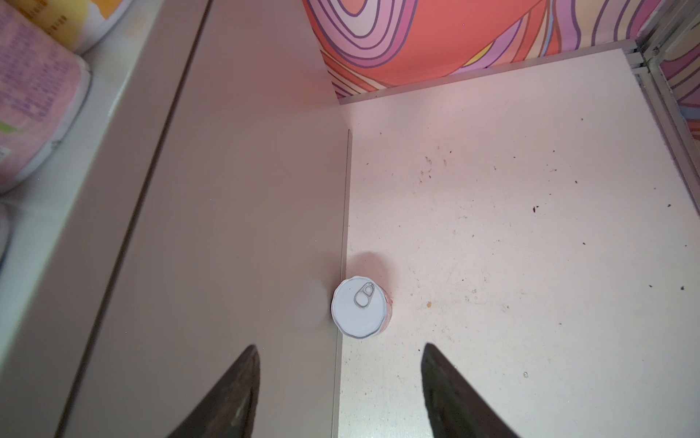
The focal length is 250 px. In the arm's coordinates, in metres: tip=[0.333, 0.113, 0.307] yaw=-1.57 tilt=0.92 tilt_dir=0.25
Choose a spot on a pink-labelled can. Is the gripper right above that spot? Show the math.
Pink-labelled can: pixel (361, 306)
Going straight down, the gripper lands at: (396, 340)
Offset right in the picture ≈ -0.037 m
Offset up in the picture ≈ 0.039 m
Picture right, in the arm's axes = (cos(yaw), sin(yaw)) = (cos(-1.57), sin(-1.57)) = (0.001, -1.000)
Picture up, in the arm's axes = (-sin(yaw), cos(yaw)) = (1.000, 0.001)
Move = offset right × picture right + offset up × picture up = -0.037 × (0.001, -1.000) + 0.039 × (1.000, 0.001) = (0.039, 0.037) m
Goal = tip + move = (0.333, 0.113) + (0.039, 0.037) = (0.372, 0.150) m
Length of the move = √(0.039² + 0.037²) = 0.054 m
Lined up (within 0.02 m)? 0.054 ≥ 0.02, so no
